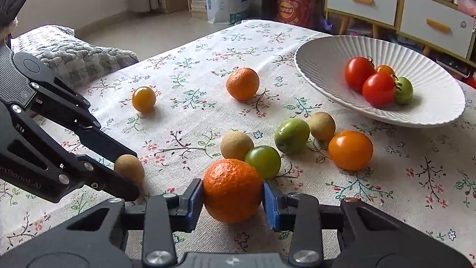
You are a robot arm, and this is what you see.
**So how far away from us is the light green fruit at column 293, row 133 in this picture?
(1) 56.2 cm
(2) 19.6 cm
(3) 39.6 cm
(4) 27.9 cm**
2

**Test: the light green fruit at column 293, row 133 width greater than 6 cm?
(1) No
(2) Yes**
1

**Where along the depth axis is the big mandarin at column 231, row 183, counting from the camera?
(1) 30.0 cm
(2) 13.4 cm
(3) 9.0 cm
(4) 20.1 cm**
2

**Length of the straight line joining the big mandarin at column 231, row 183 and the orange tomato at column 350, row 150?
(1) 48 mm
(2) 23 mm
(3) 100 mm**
3

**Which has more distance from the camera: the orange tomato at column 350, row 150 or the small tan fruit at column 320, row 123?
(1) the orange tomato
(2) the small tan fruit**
2

